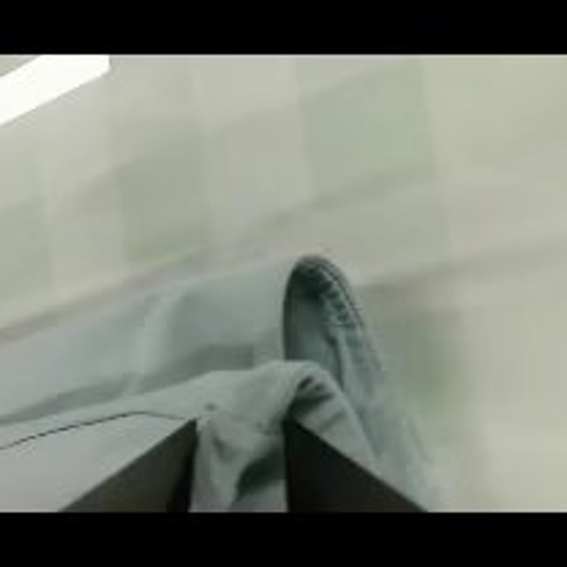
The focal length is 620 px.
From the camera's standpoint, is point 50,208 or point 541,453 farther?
point 50,208

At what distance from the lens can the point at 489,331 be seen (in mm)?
185

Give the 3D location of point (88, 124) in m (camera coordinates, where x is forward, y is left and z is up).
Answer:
(0.251, 0.079, 0.065)

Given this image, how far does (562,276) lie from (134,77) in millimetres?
167

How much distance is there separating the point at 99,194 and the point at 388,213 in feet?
0.385

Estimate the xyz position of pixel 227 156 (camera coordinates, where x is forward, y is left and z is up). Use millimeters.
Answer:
(224, 20, 45)

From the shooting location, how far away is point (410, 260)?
195mm

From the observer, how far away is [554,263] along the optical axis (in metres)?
0.180

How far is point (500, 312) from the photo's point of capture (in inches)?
7.24

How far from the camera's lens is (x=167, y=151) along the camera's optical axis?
235 millimetres

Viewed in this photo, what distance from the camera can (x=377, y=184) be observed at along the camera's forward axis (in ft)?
0.659

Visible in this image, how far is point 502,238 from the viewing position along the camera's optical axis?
0.608 feet

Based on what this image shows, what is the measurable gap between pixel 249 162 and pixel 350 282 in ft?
0.184

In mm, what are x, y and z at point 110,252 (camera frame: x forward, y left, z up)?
(244, 68, 13)

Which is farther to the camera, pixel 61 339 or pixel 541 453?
pixel 61 339

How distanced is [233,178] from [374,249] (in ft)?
0.190

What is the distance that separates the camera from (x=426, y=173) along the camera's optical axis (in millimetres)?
195

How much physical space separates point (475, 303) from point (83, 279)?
0.151 m

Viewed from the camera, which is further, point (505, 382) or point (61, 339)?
point (61, 339)

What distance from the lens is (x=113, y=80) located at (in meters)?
0.247
